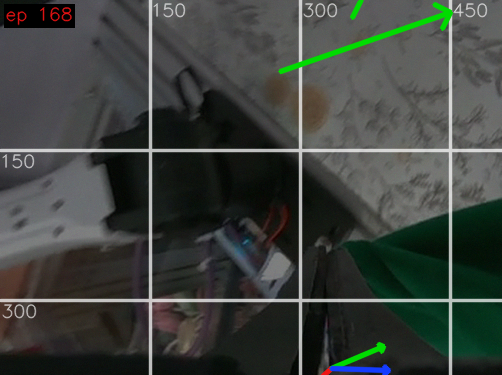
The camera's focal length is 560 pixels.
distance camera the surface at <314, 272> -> About 0.12 meters.
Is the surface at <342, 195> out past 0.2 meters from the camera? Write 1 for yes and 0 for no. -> 1
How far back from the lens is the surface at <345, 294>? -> About 0.11 meters.
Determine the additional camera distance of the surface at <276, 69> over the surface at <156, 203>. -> About 0.11 meters.
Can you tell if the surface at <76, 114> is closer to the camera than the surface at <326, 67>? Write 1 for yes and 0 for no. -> 0
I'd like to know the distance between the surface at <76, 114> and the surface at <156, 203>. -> About 0.39 meters.
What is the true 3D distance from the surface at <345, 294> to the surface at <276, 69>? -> About 0.40 meters.
